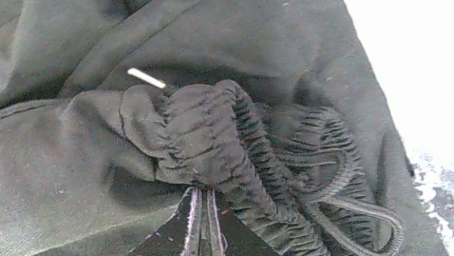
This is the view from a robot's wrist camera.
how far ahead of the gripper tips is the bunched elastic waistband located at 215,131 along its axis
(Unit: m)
0.010 m
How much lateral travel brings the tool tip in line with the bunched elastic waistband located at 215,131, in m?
0.004 m right
